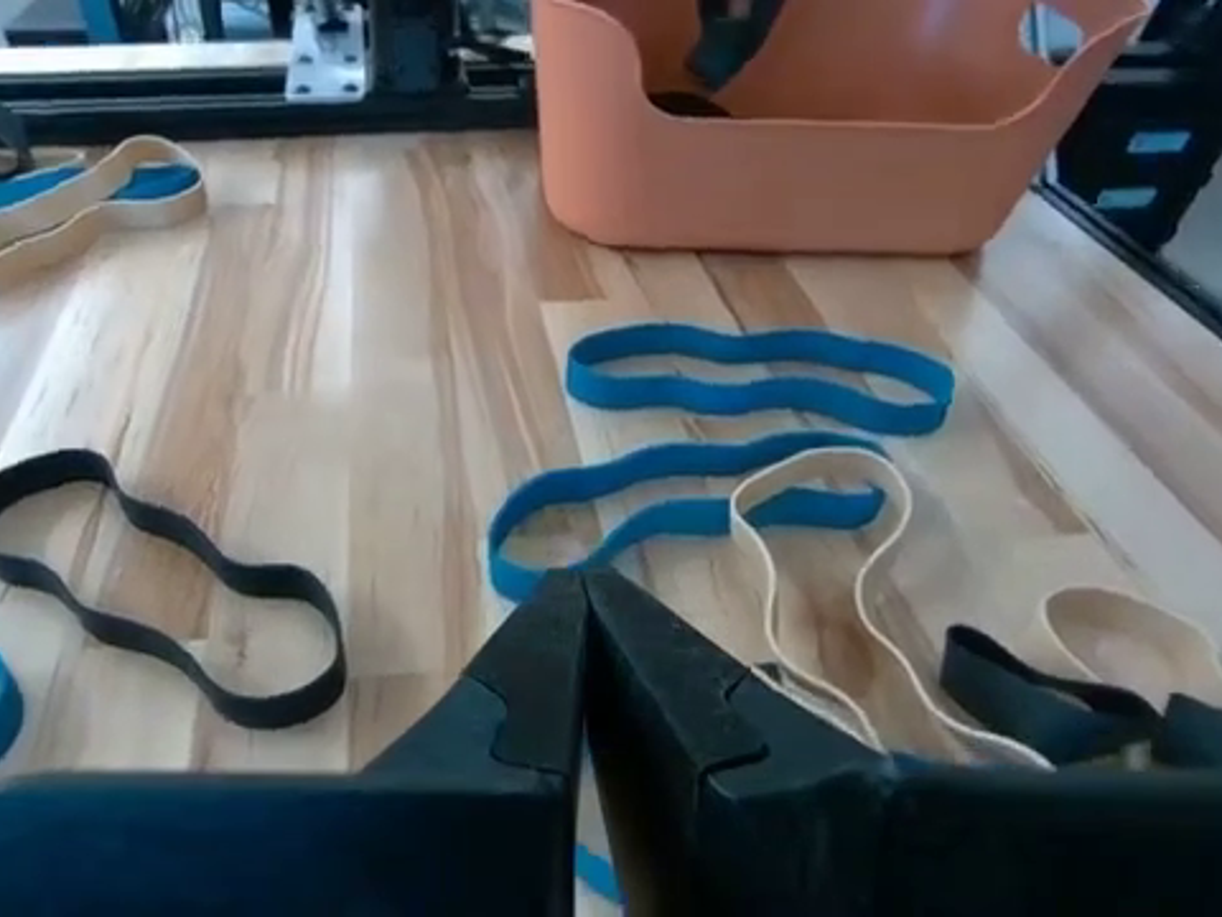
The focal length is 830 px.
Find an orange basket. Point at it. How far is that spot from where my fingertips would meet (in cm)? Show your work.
Where the fingertips would meet: at (588, 609), depth ≈ 11.0 cm
Orange basket: at (882, 143), depth ≈ 37.5 cm
Forward = object depth - fingertip depth = 37.5 - 11.0 = 26.5 cm
Right of the fingertips ≈ 15.9 cm
Down from the fingertips ≈ -16.6 cm
Distance = √(forward² + right² + down²) = √(26.5² + 15.9² + (-16.6)²) = 35.1 cm
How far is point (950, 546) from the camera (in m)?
0.29
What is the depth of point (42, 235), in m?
0.41
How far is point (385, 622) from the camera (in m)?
0.26
